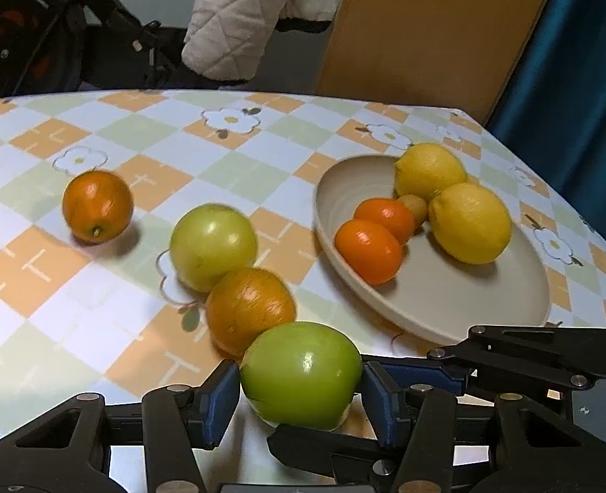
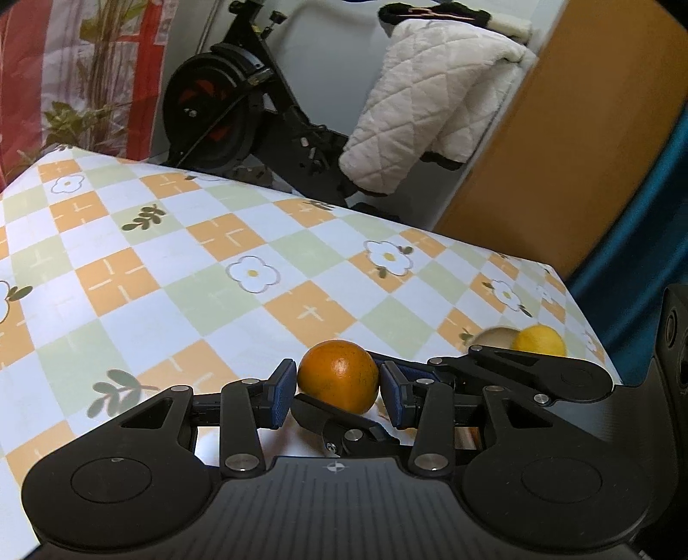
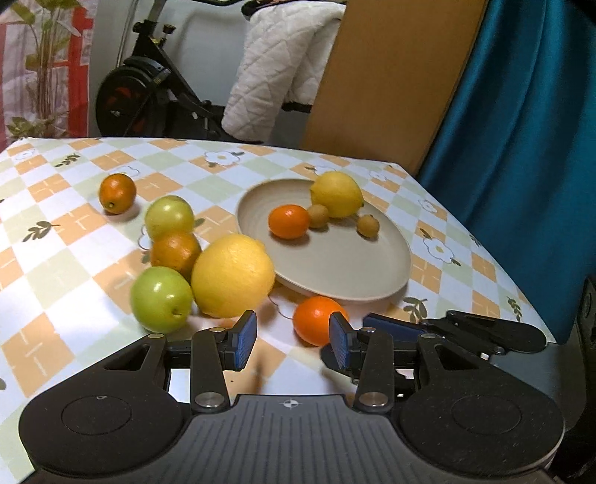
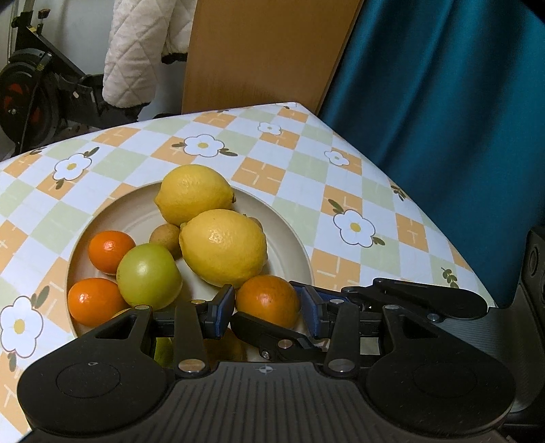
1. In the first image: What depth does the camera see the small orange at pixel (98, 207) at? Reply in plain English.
The image puts the small orange at pixel (98, 207) at a depth of 205 mm.
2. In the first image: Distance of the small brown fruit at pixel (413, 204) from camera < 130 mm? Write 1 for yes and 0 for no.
0
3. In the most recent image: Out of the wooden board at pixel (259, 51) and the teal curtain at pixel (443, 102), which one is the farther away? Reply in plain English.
Between the wooden board at pixel (259, 51) and the teal curtain at pixel (443, 102), the object deeper in the scene is the wooden board.
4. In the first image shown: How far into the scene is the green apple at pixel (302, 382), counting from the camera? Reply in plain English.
The green apple at pixel (302, 382) sits 132 mm from the camera.
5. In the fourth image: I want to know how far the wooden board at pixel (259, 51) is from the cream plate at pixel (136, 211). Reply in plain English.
The distance from the wooden board at pixel (259, 51) to the cream plate at pixel (136, 211) is 416 mm.
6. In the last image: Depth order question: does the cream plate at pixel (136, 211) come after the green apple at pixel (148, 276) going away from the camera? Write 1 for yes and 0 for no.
1
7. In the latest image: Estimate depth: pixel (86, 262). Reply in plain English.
From the look of it, pixel (86, 262) is 165 mm from the camera.
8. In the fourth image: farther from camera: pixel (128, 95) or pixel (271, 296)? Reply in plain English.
Ranking pixel (128, 95) and pixel (271, 296) by depth, the farther comes out as pixel (128, 95).
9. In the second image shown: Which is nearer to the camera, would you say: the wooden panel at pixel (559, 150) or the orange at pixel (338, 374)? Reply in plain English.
Between the wooden panel at pixel (559, 150) and the orange at pixel (338, 374), the lens is nearest to the orange.
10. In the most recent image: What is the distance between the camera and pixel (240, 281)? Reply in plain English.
The z-distance from the camera to pixel (240, 281) is 167 mm.
